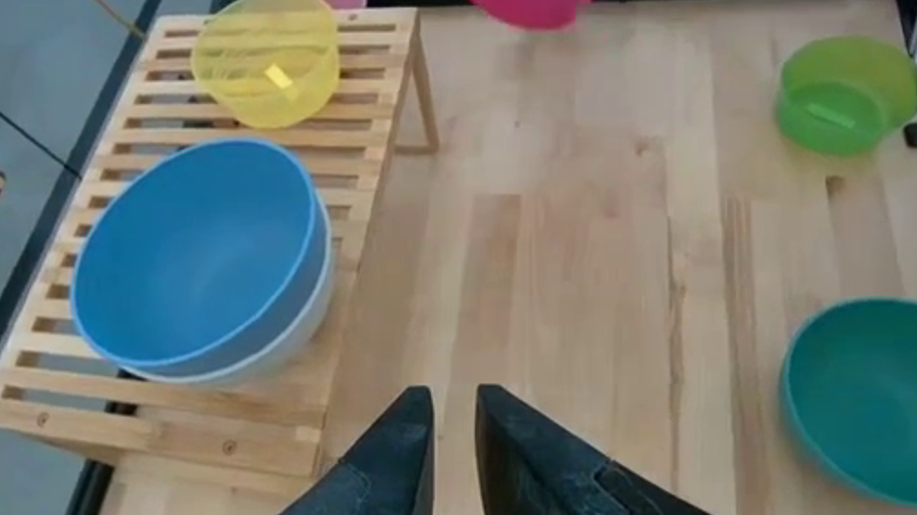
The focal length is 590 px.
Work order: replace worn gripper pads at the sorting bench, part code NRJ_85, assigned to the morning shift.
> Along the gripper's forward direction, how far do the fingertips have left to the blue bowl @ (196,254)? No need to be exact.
The blue bowl @ (196,254) is 28 cm ahead.
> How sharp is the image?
The image is somewhat soft, but the main objects are still easy to make out.
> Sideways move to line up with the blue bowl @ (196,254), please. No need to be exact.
Probably 15 cm left.
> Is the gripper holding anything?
No, there is nothing between the gripper's fingers.
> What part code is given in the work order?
NRJ_85
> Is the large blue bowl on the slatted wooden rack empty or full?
The large blue bowl is empty.
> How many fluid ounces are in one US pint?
16 fluid ounces
